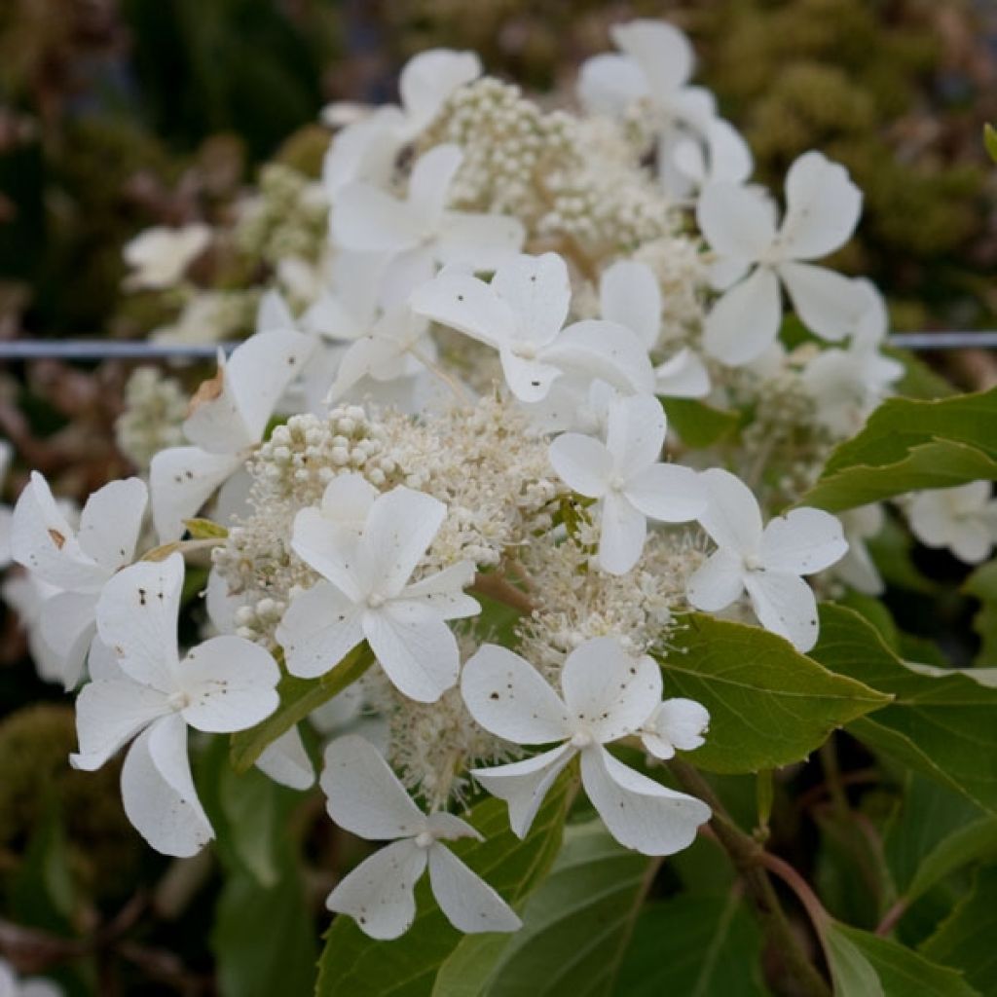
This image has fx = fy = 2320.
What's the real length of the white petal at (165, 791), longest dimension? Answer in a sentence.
I'd say 19 millimetres.
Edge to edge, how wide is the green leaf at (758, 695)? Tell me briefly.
27 millimetres, roughly.
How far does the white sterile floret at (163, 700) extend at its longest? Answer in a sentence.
My estimate is 40 millimetres.
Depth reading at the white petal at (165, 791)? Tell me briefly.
About 322 millimetres.
